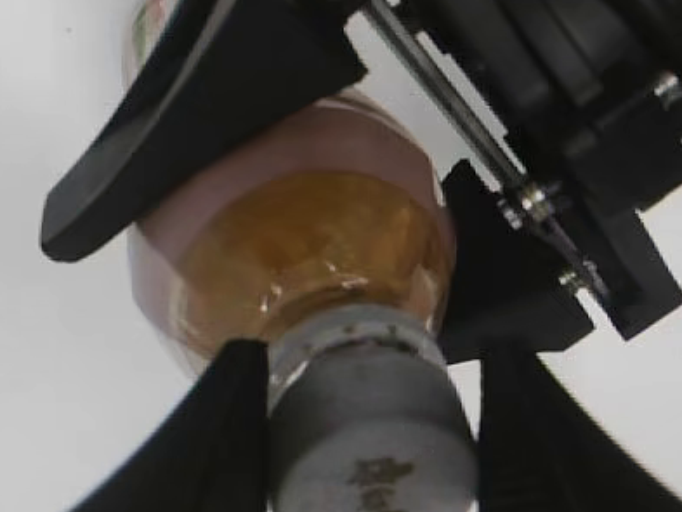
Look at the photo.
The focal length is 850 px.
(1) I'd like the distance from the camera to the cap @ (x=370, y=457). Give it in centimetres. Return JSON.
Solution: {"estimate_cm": 11.0}
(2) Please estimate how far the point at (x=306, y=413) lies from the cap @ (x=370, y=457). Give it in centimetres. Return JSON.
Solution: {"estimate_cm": 1.0}
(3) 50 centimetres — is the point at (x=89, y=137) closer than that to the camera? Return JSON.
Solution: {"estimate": true}
